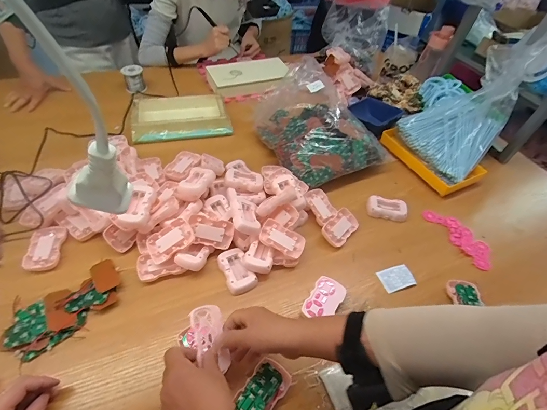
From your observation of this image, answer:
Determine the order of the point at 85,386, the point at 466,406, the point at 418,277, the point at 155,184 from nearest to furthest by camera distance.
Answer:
the point at 466,406 < the point at 85,386 < the point at 418,277 < the point at 155,184

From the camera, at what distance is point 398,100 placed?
100.7cm

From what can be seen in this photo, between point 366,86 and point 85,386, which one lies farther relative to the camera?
point 366,86

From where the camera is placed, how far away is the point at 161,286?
56.0 centimetres

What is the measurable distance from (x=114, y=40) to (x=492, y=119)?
133.6cm

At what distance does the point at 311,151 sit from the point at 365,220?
213 millimetres

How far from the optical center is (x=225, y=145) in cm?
90.9

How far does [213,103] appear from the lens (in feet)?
3.115

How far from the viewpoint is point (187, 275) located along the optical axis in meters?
0.573

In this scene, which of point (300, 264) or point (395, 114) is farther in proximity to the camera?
point (395, 114)

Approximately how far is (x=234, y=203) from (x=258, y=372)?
306mm

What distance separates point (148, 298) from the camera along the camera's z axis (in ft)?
1.789

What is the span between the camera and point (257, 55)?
123.4 centimetres

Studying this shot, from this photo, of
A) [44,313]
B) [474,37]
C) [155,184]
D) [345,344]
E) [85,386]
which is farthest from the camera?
[474,37]

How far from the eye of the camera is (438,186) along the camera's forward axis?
0.796 meters

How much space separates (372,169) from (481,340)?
0.606 m

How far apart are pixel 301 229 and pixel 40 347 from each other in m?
0.511

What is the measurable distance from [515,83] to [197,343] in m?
1.051

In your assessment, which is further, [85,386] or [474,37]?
[474,37]

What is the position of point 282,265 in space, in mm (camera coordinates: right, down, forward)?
(17, 124, 604)

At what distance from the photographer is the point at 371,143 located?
80.0 cm

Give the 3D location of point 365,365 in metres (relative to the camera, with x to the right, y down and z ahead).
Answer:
(0.107, 0.188, 0.350)

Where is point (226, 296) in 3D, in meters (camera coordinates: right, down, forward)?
(-0.088, 0.170, 0.555)
